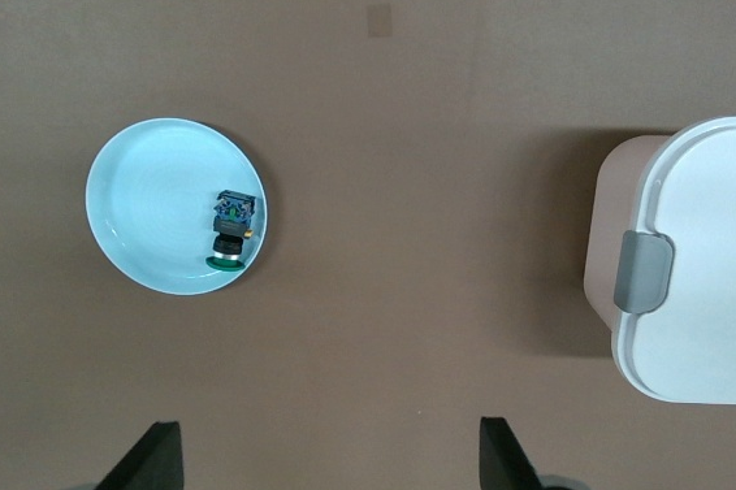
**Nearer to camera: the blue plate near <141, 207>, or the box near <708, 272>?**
The box

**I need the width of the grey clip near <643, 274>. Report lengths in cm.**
3.8 cm

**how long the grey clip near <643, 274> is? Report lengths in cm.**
6.6 cm

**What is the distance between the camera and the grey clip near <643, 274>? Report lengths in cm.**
38.7 cm

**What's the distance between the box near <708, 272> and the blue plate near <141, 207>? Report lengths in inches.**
20.7 in

